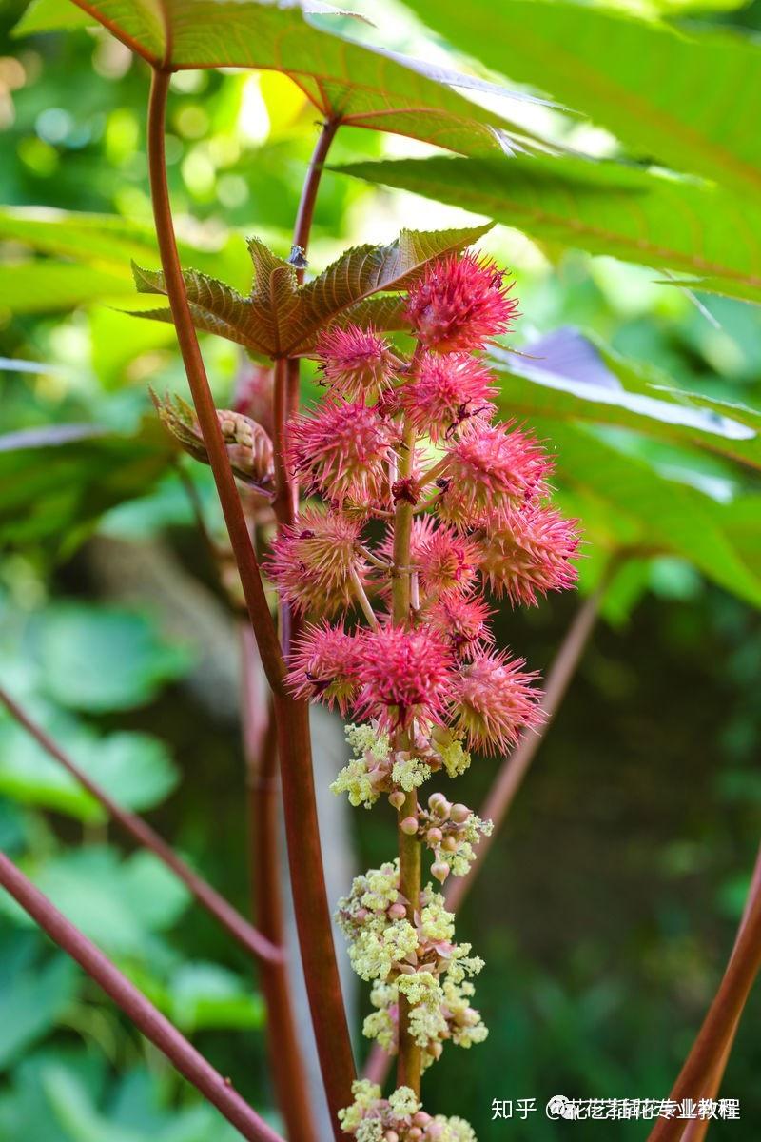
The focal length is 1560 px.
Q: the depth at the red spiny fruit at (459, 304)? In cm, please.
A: approx. 37.2 centimeters
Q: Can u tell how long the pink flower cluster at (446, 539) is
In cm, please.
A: approx. 11.5 centimeters
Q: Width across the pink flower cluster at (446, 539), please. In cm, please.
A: approx. 7.1 centimeters
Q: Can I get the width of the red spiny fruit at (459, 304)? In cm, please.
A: approx. 2.5 centimeters
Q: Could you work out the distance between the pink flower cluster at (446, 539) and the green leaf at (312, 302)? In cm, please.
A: approx. 7.0 centimeters
